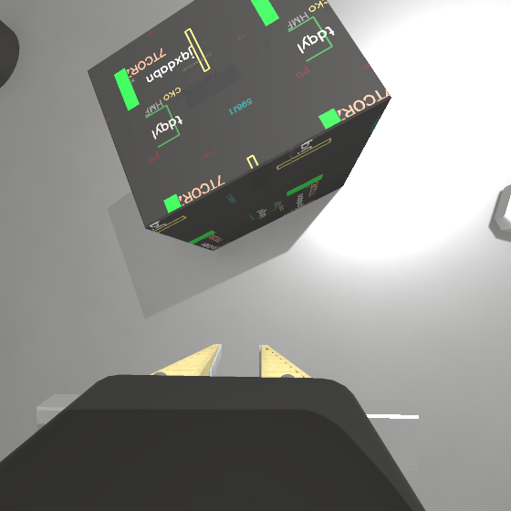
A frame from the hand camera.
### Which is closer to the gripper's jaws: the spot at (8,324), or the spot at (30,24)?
spot at (8,324)

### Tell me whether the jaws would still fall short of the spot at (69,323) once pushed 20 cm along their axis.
Nope

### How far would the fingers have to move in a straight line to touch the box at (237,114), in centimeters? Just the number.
10.7

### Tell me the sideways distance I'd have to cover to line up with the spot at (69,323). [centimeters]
left: 16.1

